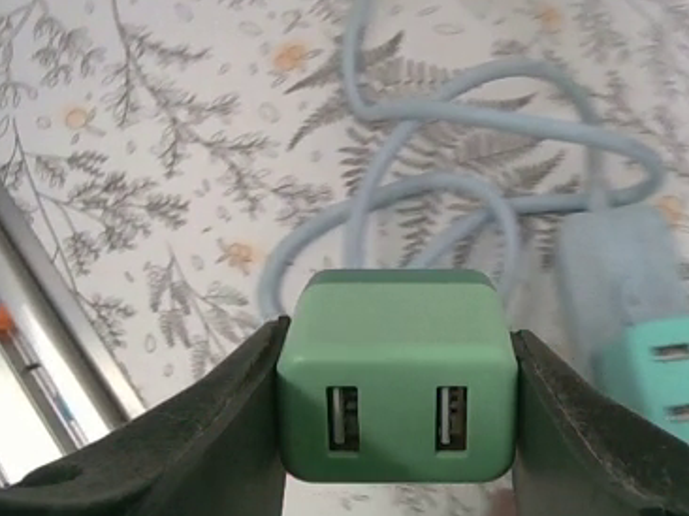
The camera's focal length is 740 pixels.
Prompt: Interpolating halfway from the power strip toward the green plug, is the new point to the right or left of where you started?
Response: Left.

Prompt: To tow the teal adapter toward the nearer side edge of the picture, do you pull it right?
Response: Yes.

Prompt: The arm must reach the teal adapter, starting from the green plug; which direction across the image is that, right or left?
Response: Right.

Prompt: If you rotated this photo by 180 degrees, would the green plug be the lower of the two, compared with the power strip?
Response: No.

